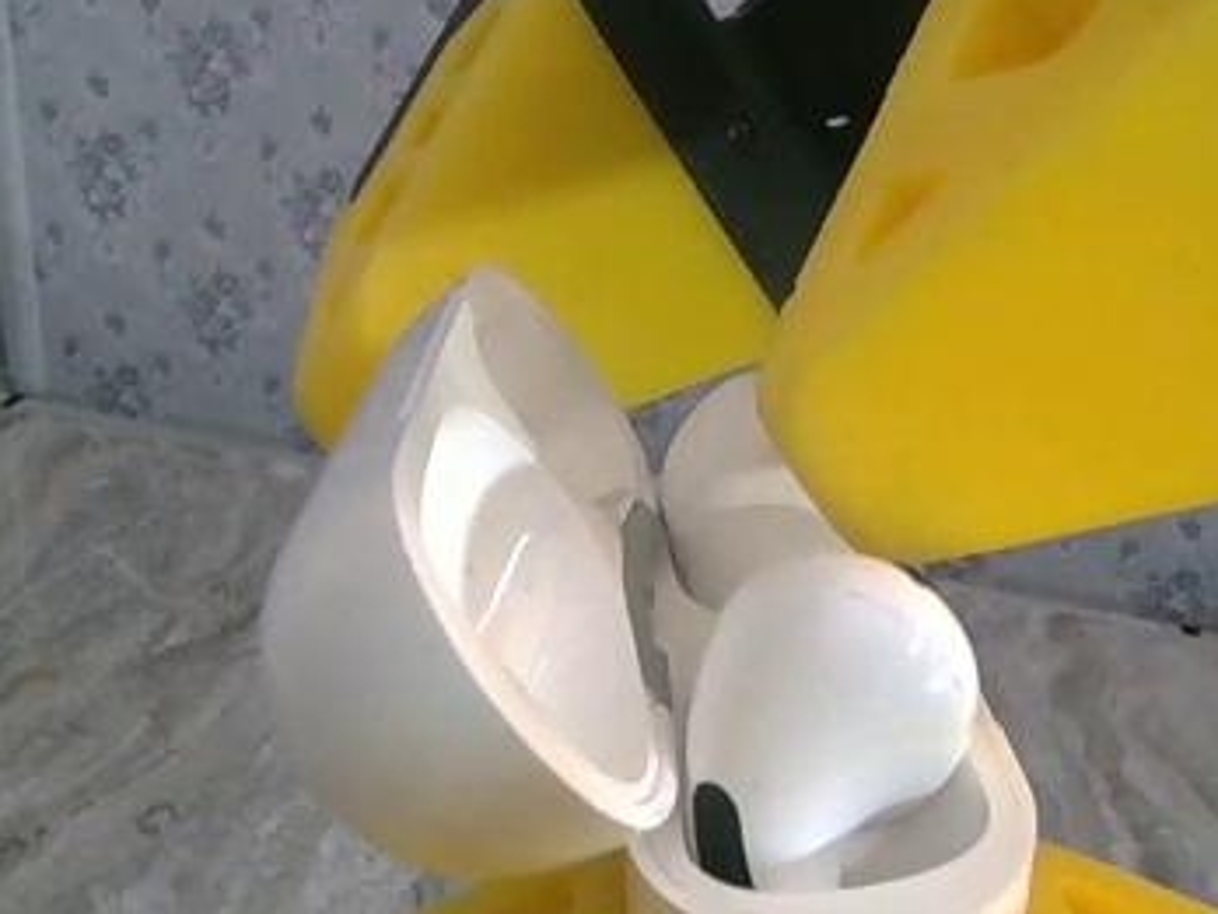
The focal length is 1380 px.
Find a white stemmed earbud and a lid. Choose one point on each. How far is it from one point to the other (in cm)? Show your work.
White stemmed earbud: pixel (838, 695), depth ≈ 6.8 cm
Lid: pixel (467, 667), depth ≈ 5.6 cm
Difference in the image plane ≈ 1.6 cm
Depth difference = 6.8 - 5.6 = 1.2 cm
Distance = √(difference in the image plane² + depth difference²) = √(1.6² + 1.2²) = 2.0 cm
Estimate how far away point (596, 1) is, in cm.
16.2
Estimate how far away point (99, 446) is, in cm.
64.7
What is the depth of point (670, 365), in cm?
16.8
